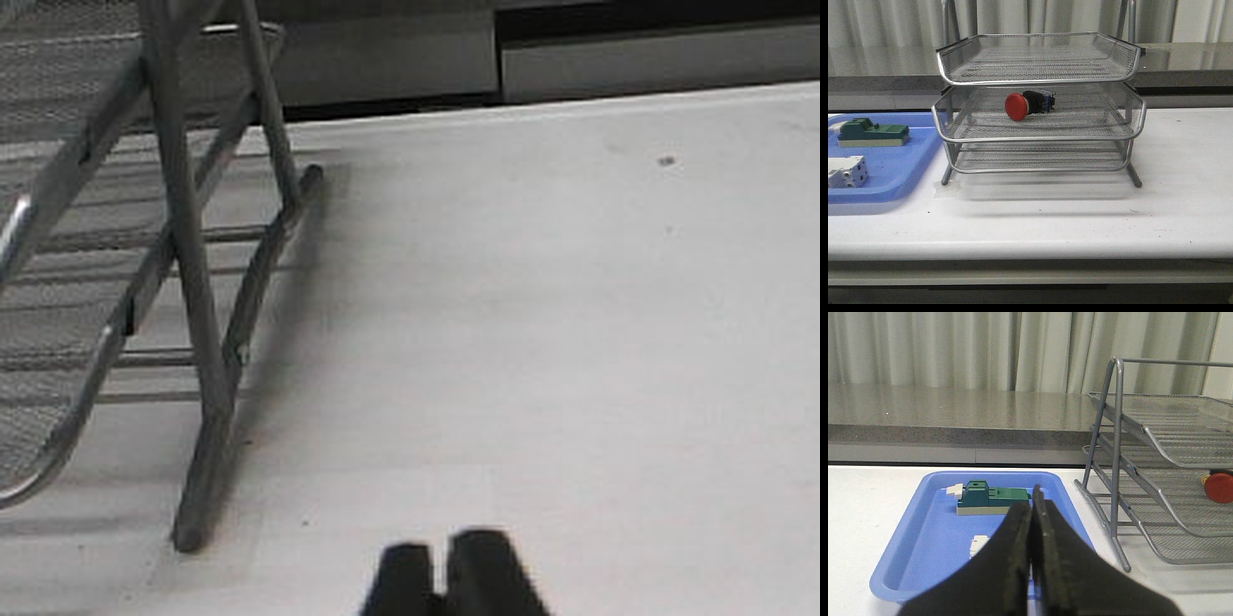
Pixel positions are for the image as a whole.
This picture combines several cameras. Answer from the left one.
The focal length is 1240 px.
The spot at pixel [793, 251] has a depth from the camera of 0.518 meters.
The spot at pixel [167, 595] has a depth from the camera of 0.384 meters.
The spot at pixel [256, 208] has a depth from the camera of 0.597 meters.
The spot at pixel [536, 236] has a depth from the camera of 0.557 meters.
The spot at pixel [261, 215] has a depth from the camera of 0.591 meters.
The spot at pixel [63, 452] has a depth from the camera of 0.363 meters.
